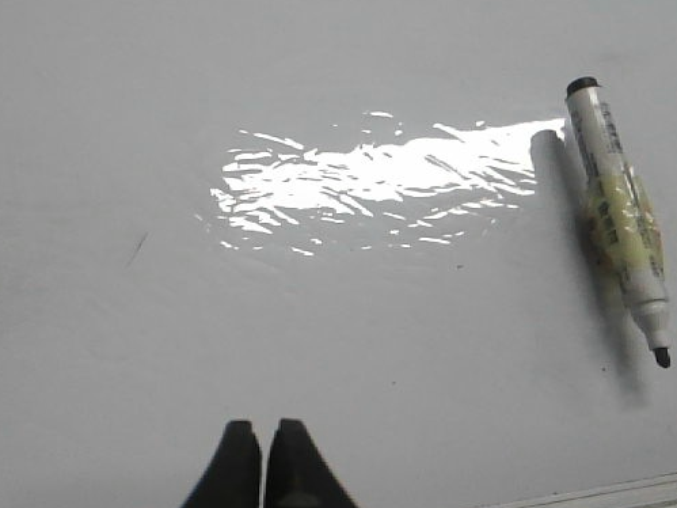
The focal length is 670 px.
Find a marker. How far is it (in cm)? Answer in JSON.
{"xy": [623, 230], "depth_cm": 27.7}
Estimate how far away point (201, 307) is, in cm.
28.5
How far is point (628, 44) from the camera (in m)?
0.337
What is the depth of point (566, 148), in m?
0.316
